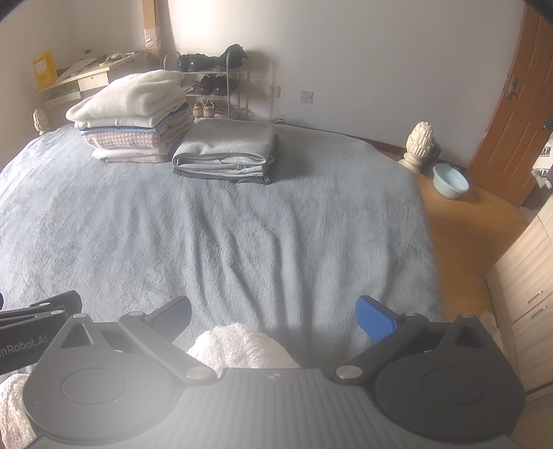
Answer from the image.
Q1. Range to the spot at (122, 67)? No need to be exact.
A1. 109 cm

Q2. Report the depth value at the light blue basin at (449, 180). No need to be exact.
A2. 151 cm

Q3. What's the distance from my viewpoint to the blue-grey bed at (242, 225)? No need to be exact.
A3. 52 cm

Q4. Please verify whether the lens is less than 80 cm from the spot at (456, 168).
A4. no

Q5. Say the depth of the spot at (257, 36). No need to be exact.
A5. 124 cm

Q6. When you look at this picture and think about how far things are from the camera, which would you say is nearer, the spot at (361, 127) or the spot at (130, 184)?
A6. the spot at (130, 184)

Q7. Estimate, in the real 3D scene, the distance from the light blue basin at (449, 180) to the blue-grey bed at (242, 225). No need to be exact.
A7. 169 cm

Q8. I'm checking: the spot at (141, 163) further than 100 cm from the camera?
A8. no

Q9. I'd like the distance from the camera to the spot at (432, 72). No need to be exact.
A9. 120 cm

